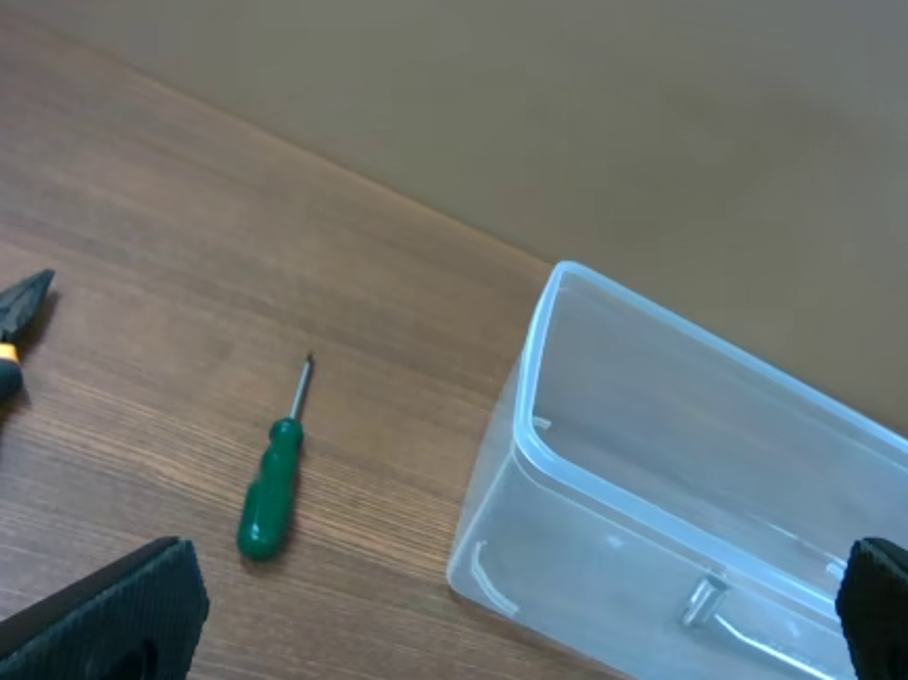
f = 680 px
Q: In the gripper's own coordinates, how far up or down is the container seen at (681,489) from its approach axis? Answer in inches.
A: It's 8.4 inches down.
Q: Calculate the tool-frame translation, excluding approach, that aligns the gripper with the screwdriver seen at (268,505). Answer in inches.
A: Go 4.1 inches left and 4.3 inches down.
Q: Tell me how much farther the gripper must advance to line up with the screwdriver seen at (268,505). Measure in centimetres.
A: The screwdriver seen at (268,505) is 14.1 centimetres ahead.
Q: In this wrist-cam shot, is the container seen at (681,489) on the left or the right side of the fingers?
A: Right, no doubt.
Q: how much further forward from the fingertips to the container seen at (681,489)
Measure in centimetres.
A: 27.9 centimetres from the fingertips.
